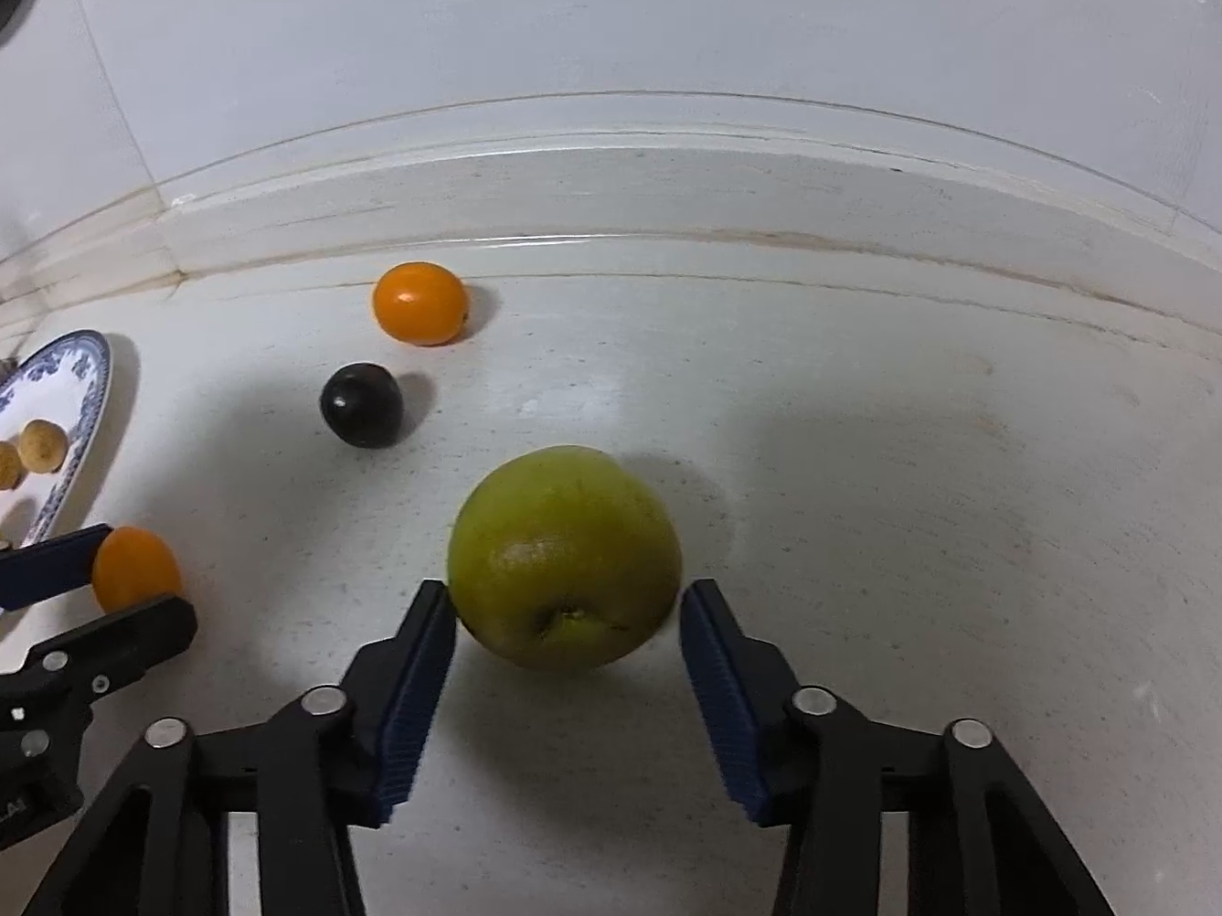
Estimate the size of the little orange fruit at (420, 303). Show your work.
Physical span: about 2.9 cm
Edges: (420, 262), (420, 345)
Apparent span = 345 - 262 = 83 px
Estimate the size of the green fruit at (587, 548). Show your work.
Physical span: about 4.5 cm
Edges: (455, 606), (666, 515)
Apparent span = sqrt((666 - 455)^2 + (606 - 515)^2) = 230 px
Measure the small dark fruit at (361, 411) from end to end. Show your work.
Physical span: about 2.6 cm
Edges: (361, 363), (361, 446)
Apparent span = 446 - 363 = 83 px
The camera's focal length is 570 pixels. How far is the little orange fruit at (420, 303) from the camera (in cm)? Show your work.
Depth = focal length * physical span / apparent span = 570 * 2.9 / 83 = 19.9 cm
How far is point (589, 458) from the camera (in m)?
0.113
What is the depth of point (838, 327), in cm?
18.8
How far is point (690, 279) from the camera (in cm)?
21.2
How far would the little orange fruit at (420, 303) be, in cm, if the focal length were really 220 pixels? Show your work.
Depth = focal length * physical span / apparent span = 220 * 2.9 / 83 = 7.7 cm
